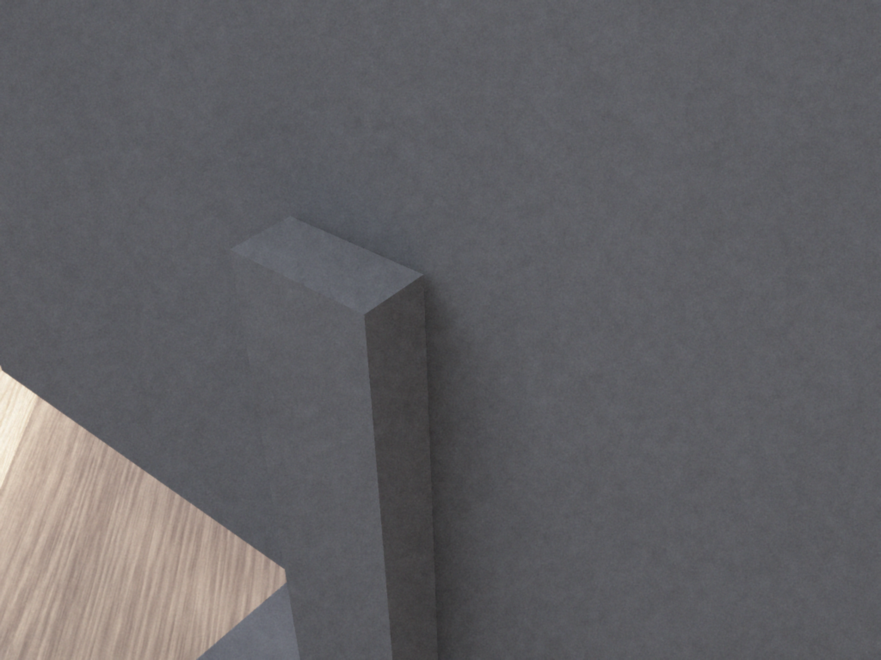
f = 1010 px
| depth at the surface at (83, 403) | 516 mm |
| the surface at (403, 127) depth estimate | 267 mm |
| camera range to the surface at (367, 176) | 286 mm |
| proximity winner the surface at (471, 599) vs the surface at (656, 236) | the surface at (656, 236) |
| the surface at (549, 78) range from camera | 229 mm |
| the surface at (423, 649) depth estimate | 383 mm |
